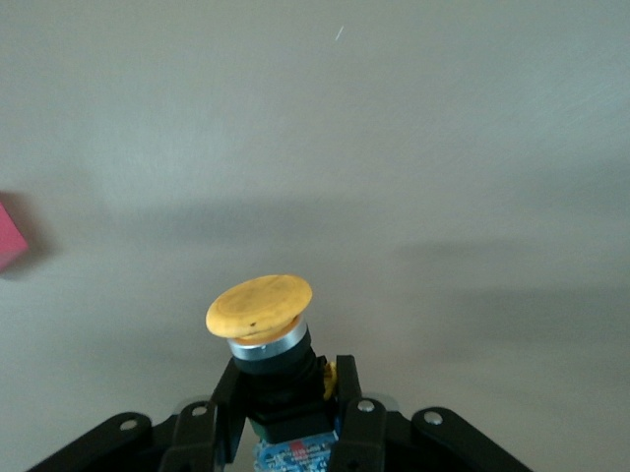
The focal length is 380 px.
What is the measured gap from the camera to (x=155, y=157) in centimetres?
28.9

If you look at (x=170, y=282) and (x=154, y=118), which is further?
(x=170, y=282)

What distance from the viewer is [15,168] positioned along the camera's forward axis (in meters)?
0.32

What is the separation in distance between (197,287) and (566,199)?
0.871 ft

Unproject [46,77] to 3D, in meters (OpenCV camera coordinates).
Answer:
(-0.212, -0.126, 0.296)

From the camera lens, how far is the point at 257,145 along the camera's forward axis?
0.27m

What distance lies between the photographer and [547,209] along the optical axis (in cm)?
23.5

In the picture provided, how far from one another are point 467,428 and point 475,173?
176 millimetres

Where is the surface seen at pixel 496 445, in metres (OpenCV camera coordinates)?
(0.046, 0.053, 0.096)

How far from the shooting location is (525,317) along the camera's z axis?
250 millimetres

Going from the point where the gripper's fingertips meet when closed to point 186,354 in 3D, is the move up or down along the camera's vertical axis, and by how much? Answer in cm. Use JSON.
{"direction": "down", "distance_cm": 3.8}

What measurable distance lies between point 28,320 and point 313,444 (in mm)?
337

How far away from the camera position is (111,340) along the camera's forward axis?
1.091 feet

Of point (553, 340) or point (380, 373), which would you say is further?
point (380, 373)

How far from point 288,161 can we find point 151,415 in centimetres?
25.9

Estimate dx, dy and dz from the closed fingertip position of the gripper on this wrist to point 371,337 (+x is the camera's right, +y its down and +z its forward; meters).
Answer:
(0.050, 0.013, 0.113)

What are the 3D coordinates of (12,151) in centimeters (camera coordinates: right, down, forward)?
(-25.6, -7.2, 31.7)

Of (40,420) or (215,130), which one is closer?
(215,130)

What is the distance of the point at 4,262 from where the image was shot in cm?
34.1

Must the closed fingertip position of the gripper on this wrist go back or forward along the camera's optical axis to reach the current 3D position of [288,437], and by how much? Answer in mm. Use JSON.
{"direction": "back", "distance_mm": 21}

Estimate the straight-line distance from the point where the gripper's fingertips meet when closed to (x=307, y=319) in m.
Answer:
0.12

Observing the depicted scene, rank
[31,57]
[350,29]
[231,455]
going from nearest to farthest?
[231,455]
[350,29]
[31,57]

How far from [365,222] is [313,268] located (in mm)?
51

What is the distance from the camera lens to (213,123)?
0.27 m

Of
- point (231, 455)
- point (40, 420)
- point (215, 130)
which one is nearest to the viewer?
point (231, 455)

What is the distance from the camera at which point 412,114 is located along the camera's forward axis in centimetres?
24.3

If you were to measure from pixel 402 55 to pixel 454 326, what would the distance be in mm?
182
